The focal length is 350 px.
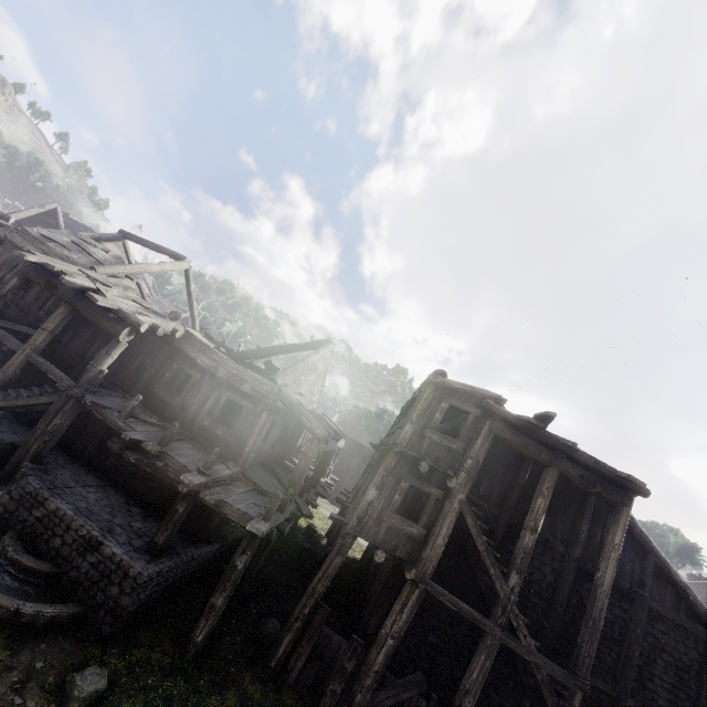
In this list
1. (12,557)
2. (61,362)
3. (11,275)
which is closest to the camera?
(12,557)

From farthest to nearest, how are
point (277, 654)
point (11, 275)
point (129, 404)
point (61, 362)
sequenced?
point (11, 275), point (61, 362), point (129, 404), point (277, 654)

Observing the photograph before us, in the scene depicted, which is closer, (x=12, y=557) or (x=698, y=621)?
(x=12, y=557)

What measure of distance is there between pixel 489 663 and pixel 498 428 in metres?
6.16

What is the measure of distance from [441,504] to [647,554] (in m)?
7.78

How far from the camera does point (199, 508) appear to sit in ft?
38.8

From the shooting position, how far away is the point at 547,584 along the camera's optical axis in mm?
11812

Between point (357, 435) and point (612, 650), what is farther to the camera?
point (357, 435)

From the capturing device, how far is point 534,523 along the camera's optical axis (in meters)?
10.3

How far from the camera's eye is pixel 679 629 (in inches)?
450

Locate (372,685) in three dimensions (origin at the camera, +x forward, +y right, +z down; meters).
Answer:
(9.10, 0.50, 8.55)

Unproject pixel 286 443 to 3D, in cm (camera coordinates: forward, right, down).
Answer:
(1673, -316, 426)

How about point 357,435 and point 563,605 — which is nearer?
point 563,605

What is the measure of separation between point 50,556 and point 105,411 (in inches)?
146

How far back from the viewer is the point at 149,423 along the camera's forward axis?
11.3 metres

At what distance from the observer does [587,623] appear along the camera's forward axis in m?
9.66

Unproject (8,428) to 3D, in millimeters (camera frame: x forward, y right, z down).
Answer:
(11672, -11398, 2462)

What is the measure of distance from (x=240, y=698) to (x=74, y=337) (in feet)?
43.0

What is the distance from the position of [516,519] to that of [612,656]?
465cm

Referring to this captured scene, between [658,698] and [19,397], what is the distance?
2165cm

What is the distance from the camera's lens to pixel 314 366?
53.4ft

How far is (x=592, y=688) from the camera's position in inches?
430

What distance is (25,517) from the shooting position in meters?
8.99
